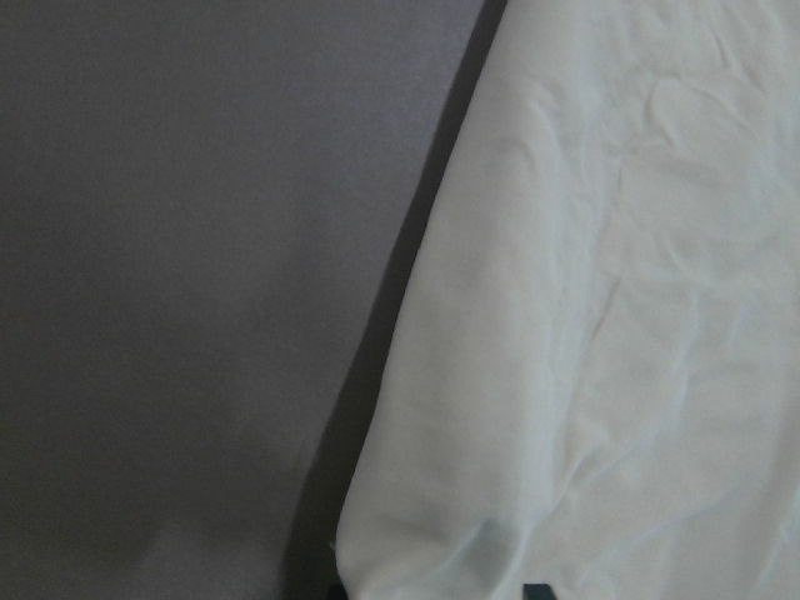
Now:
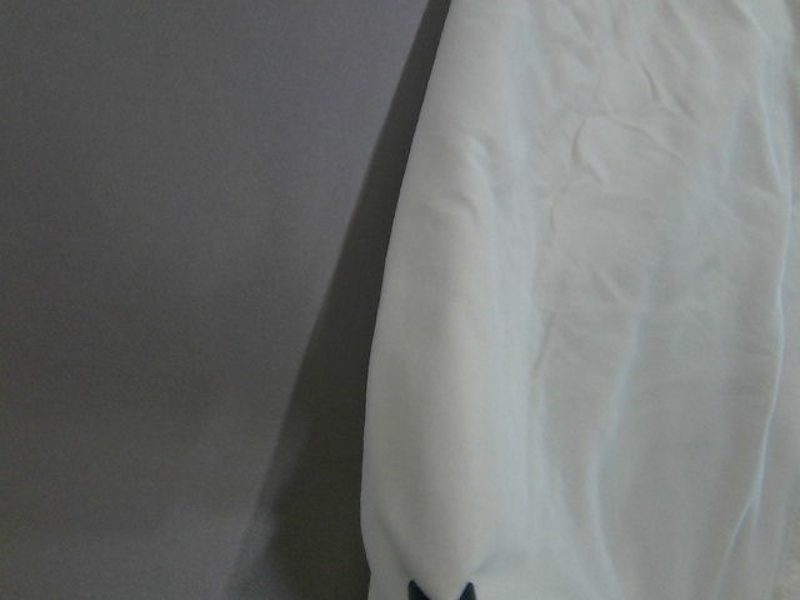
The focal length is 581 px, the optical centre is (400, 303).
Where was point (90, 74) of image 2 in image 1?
[148, 20]
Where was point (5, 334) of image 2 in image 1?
[53, 297]
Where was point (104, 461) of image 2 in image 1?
[155, 440]
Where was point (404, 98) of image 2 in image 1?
[467, 64]
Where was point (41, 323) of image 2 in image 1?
[92, 287]
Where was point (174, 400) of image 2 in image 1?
[230, 376]
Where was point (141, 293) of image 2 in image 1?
[198, 258]
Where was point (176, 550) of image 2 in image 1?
[229, 539]
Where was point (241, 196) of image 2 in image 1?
[302, 159]
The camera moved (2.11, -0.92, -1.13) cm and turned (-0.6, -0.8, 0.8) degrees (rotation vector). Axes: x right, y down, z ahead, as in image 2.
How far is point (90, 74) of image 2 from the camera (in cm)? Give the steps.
In image 1: (148, 20)
Lens distortion: small
With the camera's turn undone = (148, 20) rotated by (0.6, 0.8, -0.8) degrees = (152, 18)
Disparity in x = 152 - 90 = 62 px
Pixels from centre = 152 - 400 = -248 px
Depth = (focal length * move right - pixels from centre * move ahead) / disparity = (581 * 2.11 - (-248) * (-1.13)) / 62 = (1225.91 - 280.24) / 62 = 945.67 / 62 = 15.3 cm
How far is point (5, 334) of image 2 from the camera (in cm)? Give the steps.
In image 1: (53, 297)
Lens distortion: small
With the camera's turn undone = (53, 297) rotated by (0.6, 0.8, -0.8) degrees = (64, 296)
Disparity in x = 64 - 5 = 59 px
Pixels from centre = 64 - 400 = -336 px
Depth = (focal length * move right - pixels from centre * move ahead) / disparity = (581 * 2.11 - (-336) * (-1.13)) / 59 = (1225.91 - 379.68) / 59 = 846.23 / 59 = 14.3 cm
